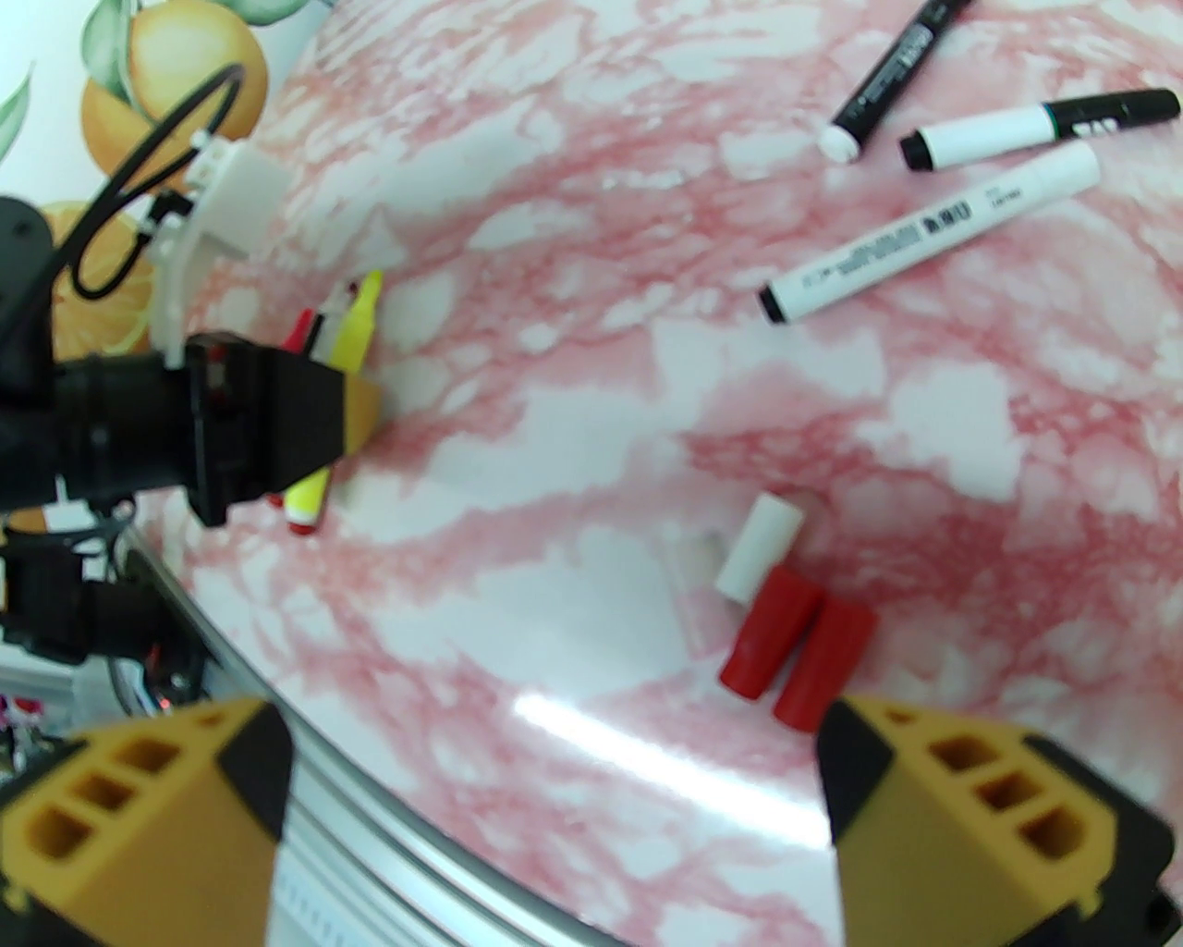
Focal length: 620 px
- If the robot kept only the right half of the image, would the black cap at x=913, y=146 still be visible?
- Yes
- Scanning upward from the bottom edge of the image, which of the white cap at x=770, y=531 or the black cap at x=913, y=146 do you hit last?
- The black cap
